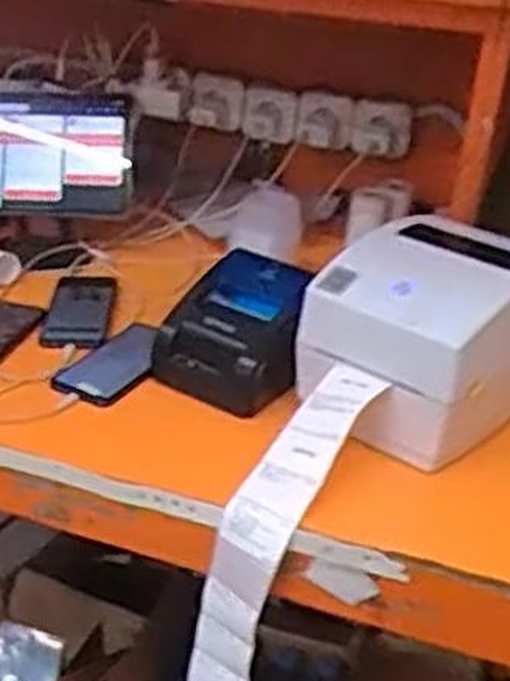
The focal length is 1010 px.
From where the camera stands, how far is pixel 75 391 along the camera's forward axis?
3.347ft

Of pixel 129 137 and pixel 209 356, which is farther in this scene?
pixel 129 137

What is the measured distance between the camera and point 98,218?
1321 millimetres

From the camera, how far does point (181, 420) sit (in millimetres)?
1020

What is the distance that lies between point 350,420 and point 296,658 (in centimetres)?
70.4

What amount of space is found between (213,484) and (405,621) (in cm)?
25.6

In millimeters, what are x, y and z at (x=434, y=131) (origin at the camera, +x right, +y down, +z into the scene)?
(246, -288, 1440)

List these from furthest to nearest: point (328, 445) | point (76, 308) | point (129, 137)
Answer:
point (129, 137)
point (76, 308)
point (328, 445)

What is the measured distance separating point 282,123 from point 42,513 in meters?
0.71

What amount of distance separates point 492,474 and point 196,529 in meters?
0.28

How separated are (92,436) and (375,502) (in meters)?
0.29

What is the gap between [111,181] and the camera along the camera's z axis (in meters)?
1.33

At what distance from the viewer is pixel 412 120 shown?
4.736 ft

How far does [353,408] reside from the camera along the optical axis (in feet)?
2.97

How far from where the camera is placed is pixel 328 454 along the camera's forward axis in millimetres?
891

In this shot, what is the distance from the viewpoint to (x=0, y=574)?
4.801 ft

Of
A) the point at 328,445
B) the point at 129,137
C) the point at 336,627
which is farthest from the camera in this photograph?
the point at 336,627

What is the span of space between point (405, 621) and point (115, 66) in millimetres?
980

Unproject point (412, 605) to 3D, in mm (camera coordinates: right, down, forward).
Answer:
(130, 219, 831)

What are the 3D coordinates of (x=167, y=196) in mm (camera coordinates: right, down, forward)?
(-121, -197, 1390)

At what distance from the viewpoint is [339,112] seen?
1.44 meters

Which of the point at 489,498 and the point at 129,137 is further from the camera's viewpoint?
the point at 129,137

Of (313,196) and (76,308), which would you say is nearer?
(76,308)
